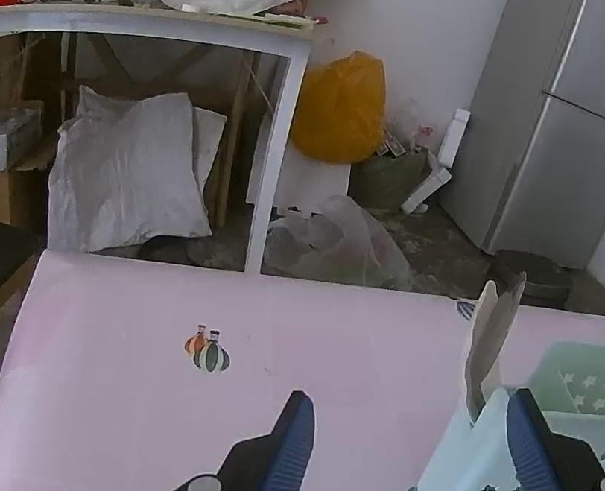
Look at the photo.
How far away does the spot at pixel (437,212) sit from the point where this was shot? Answer in meters. Roughly is fine. -> approx. 2.2 meters
Is the spot at pixel (94,371) further away from the camera than the spot at pixel (173,339)? -> no
Find the depth of the spot at pixel (193,434). Answer in meters. Roughly is fine. -> approx. 0.3 meters
From this vantage point, how far off is the spot at pixel (317,180)? Answer in meters. Roughly is fine. -> approx. 1.8 meters
